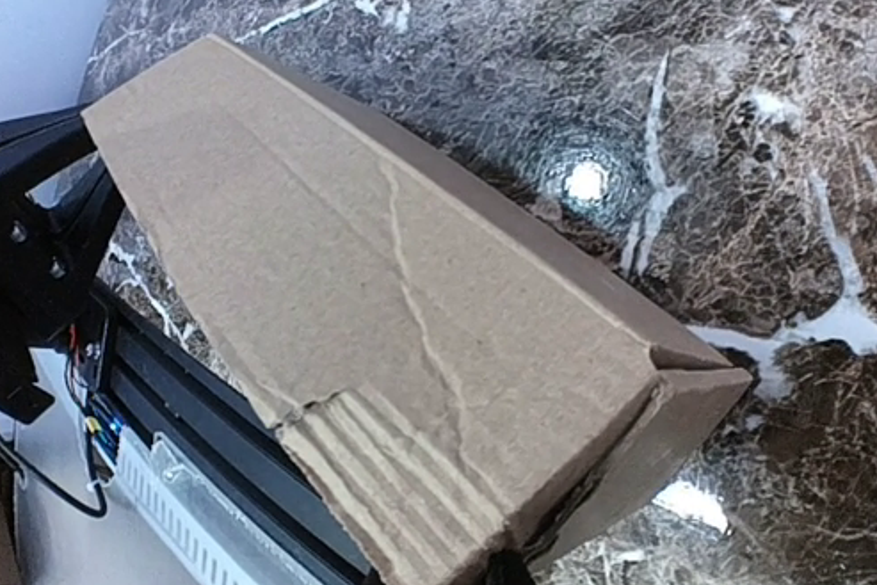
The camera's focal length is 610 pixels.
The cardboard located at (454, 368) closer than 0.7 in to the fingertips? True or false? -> false
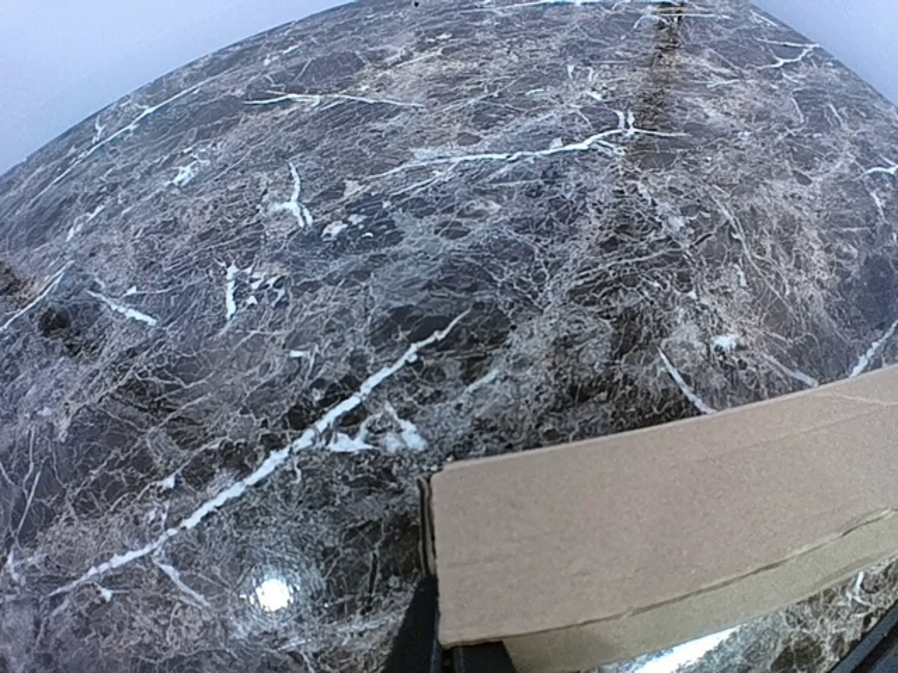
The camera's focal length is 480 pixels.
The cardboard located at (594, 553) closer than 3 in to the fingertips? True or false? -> true
